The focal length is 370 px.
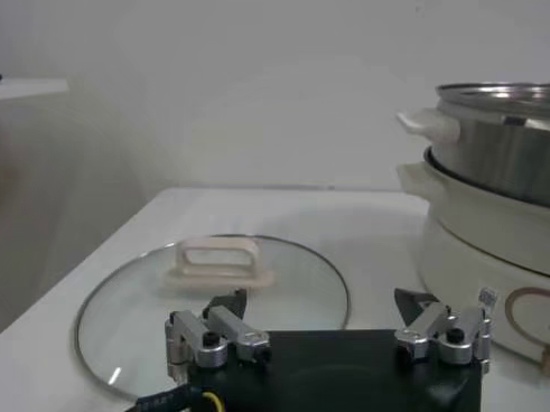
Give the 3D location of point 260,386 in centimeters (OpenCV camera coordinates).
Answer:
(-0.5, 6.7, 13.6)

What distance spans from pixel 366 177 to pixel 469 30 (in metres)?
0.31

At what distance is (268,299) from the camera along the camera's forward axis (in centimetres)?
40.8

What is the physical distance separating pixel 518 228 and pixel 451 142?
3.64 inches

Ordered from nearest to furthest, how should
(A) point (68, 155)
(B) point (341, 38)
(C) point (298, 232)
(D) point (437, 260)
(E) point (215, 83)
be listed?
(D) point (437, 260), (C) point (298, 232), (B) point (341, 38), (E) point (215, 83), (A) point (68, 155)

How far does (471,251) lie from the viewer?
0.32 meters

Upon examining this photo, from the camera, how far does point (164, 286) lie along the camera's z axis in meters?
0.44

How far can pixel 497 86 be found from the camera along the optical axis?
43.4cm

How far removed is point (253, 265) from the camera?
39.2 centimetres

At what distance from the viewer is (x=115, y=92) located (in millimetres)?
702

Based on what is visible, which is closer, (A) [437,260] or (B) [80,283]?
(A) [437,260]

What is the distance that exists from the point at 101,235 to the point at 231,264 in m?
0.53

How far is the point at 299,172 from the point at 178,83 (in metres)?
0.28

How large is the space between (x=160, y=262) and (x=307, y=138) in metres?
0.36

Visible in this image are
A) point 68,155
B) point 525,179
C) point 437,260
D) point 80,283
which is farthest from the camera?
point 68,155

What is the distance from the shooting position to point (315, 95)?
0.67 meters

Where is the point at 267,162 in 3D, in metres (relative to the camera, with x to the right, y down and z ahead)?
(-0.014, -0.084, 0.724)

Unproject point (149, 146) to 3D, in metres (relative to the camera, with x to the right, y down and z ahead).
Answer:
(-0.242, -0.116, 0.735)

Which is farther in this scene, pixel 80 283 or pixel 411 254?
pixel 411 254

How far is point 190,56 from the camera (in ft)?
2.18

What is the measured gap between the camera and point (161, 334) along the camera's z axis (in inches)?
14.27

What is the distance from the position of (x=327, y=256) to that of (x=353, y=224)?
112 mm

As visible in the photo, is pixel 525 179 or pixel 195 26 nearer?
pixel 525 179
